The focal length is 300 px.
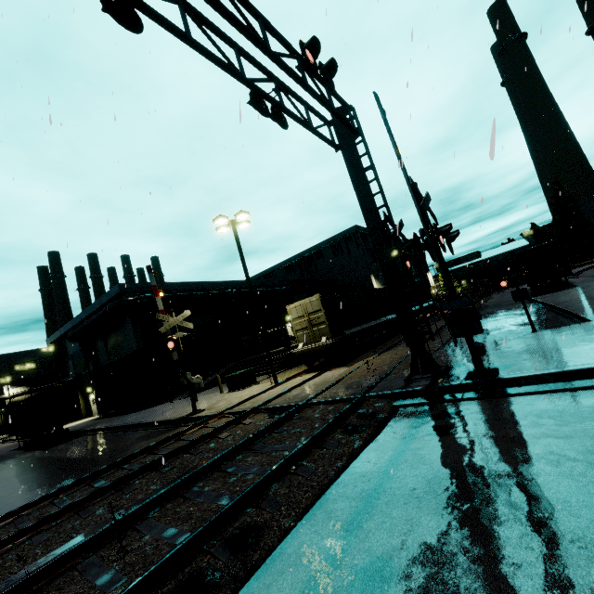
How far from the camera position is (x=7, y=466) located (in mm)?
16797

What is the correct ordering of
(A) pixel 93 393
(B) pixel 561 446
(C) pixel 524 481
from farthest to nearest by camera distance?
(A) pixel 93 393
(B) pixel 561 446
(C) pixel 524 481

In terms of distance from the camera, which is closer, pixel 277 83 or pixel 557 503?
pixel 557 503

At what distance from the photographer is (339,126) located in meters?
9.69

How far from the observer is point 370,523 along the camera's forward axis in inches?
142

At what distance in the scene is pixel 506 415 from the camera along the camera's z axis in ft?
17.7

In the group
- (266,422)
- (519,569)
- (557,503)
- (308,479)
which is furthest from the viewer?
(266,422)

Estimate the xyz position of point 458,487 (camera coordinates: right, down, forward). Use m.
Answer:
(2.07, 2.44, 3.80)

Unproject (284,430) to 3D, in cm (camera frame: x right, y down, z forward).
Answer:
(-33, 356, 793)

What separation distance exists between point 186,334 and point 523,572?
14.8 metres

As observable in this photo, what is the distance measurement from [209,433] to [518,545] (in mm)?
8257

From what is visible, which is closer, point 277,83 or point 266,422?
point 277,83

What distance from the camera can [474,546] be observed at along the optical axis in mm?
2887

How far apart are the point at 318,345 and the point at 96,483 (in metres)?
11.0

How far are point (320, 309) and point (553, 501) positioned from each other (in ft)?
45.3

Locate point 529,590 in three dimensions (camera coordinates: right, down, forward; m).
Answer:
(1.83, 2.32, 2.34)

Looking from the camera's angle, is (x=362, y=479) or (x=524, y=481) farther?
(x=362, y=479)

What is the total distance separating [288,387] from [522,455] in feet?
35.2

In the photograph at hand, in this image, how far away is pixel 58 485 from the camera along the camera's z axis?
9.51m

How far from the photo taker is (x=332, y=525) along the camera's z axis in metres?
3.78

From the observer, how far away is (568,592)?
225cm

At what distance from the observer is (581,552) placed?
252 centimetres

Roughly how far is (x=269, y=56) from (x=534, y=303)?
2616 cm
